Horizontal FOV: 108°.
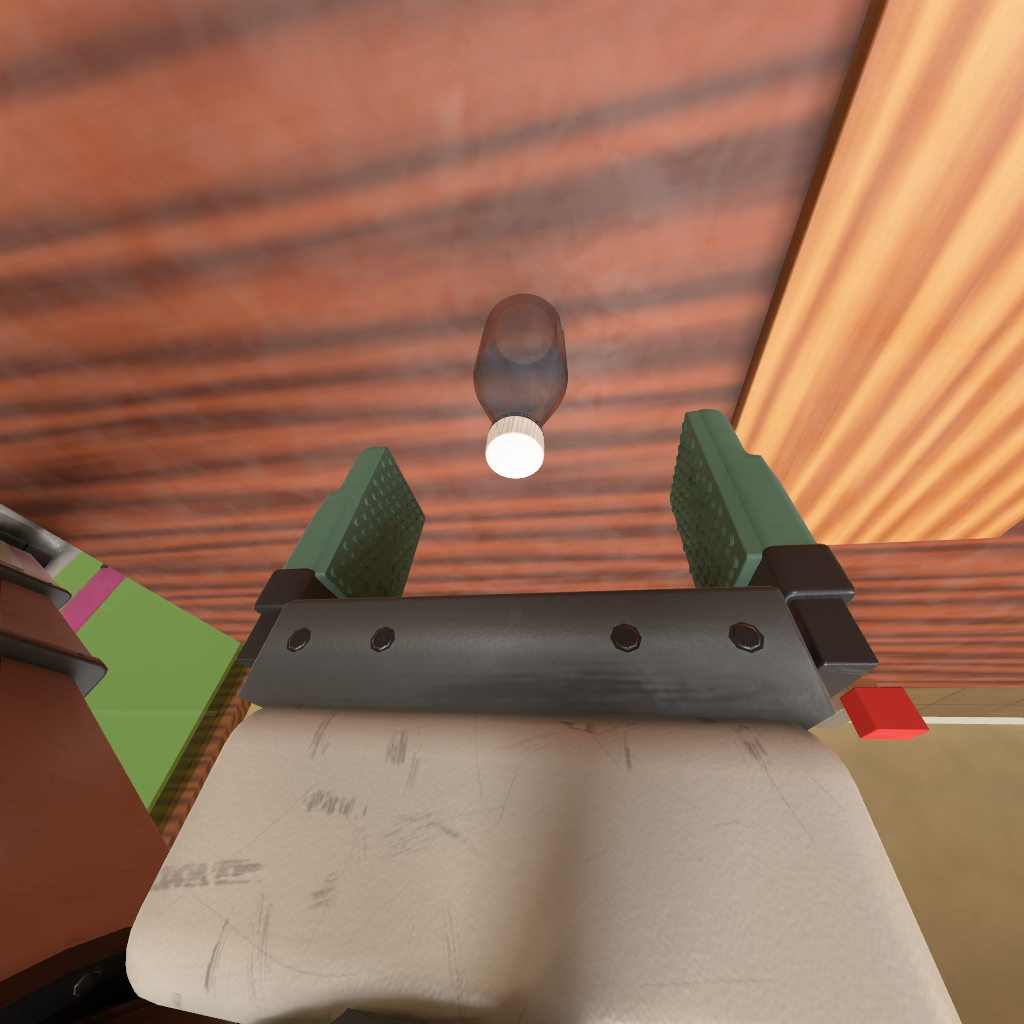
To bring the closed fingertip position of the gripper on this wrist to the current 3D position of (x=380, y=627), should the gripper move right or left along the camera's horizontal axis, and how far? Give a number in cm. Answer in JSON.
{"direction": "left", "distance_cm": 3.2}

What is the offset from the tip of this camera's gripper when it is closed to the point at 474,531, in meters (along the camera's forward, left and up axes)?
(0.372, 0.059, -0.040)

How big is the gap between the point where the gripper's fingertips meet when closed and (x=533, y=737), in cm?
9.0

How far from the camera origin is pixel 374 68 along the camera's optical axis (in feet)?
0.674

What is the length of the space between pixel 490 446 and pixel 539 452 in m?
0.026

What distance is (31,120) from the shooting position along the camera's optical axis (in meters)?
0.228

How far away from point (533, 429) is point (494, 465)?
29 mm

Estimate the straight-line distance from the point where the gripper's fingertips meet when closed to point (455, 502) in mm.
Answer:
341

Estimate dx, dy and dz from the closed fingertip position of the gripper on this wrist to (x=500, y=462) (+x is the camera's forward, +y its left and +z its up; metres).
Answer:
(0.073, 0.014, 0.014)

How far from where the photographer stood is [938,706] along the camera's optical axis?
3446 mm

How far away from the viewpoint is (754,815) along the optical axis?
0.043 m

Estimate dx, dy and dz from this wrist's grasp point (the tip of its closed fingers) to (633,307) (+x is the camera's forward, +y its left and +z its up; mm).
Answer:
(157, -87, 146)

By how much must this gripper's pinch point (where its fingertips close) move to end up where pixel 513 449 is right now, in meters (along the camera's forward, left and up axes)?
(0.065, 0.007, 0.020)

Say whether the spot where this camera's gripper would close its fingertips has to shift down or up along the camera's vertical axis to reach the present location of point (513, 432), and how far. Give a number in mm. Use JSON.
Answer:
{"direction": "up", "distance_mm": 27}

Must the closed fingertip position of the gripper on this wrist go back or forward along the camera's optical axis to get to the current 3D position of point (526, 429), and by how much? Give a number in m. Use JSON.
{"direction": "forward", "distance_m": 0.063}

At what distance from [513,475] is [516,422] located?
0.099ft

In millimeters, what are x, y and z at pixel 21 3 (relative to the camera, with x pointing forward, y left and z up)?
(196, 260, 270)

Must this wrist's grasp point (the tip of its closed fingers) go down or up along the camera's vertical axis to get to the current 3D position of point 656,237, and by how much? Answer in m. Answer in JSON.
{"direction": "up", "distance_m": 0.176}

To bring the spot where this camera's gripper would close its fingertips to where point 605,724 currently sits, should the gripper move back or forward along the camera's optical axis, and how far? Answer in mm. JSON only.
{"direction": "back", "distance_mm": 77}

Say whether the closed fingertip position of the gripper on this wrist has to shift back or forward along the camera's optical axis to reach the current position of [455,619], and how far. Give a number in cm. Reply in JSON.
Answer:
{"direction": "back", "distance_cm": 6.3}
